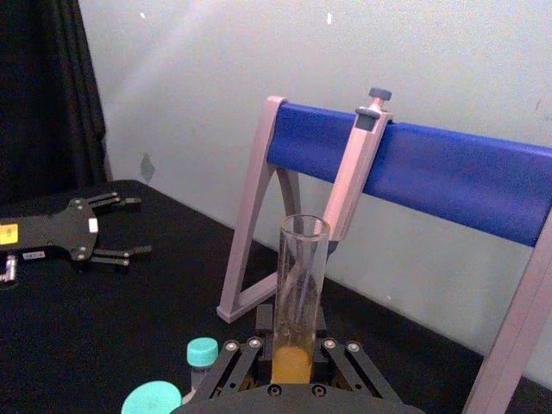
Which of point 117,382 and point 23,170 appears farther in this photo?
point 23,170

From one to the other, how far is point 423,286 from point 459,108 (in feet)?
0.733

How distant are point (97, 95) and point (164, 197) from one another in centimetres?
35.1

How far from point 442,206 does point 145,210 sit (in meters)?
0.603

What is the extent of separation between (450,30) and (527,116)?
113 mm

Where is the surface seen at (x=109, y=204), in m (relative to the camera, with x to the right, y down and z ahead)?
(-0.197, -0.003, 0.403)

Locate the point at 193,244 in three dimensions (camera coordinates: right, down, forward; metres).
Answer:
(-0.142, 0.066, 0.600)

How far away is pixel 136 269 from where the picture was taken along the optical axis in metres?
0.520

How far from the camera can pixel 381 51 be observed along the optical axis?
38.7 cm

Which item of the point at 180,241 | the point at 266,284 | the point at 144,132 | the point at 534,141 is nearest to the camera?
the point at 534,141

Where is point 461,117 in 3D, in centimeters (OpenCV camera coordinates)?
(19.6, -9.4, 35.2)

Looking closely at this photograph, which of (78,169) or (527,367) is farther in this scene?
(78,169)

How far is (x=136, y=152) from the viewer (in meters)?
0.839

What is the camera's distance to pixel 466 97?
1.132 feet

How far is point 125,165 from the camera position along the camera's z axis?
2.953 ft

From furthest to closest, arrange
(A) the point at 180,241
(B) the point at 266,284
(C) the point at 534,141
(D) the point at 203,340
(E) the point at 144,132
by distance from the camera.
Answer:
(E) the point at 144,132 > (A) the point at 180,241 > (B) the point at 266,284 > (C) the point at 534,141 > (D) the point at 203,340

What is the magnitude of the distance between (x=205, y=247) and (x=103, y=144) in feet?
1.810

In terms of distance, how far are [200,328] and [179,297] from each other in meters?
0.068

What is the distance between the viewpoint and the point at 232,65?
55.0cm

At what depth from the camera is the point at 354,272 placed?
0.504 m

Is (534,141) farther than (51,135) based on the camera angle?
No

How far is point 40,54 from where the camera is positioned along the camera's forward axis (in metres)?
0.823

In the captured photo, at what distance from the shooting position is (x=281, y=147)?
1.219ft
